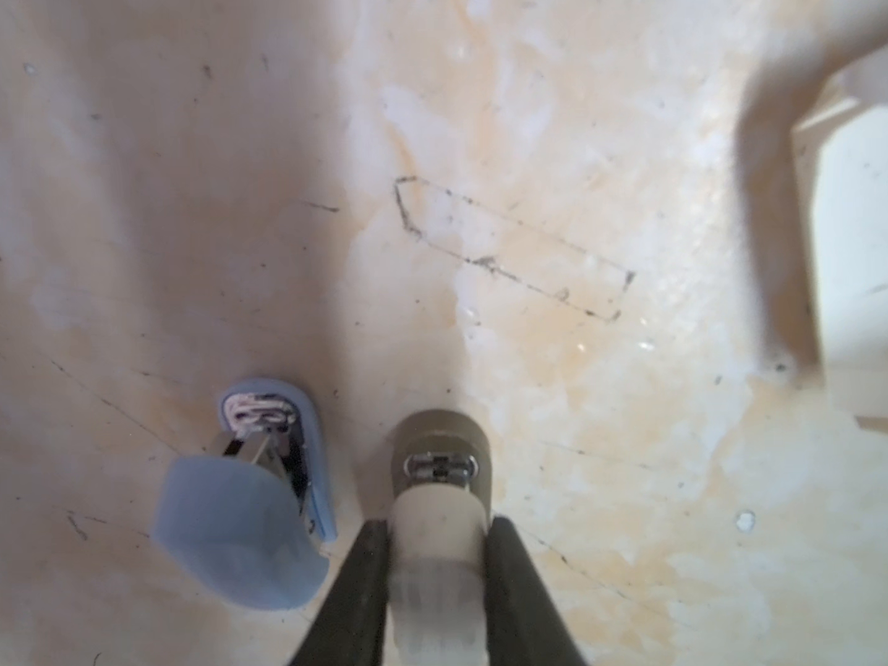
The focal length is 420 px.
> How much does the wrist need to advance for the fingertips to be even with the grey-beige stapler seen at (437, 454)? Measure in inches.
0.8 in
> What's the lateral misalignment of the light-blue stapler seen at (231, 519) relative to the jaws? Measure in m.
0.043 m to the left
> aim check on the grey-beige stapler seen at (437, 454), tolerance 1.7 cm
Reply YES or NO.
YES
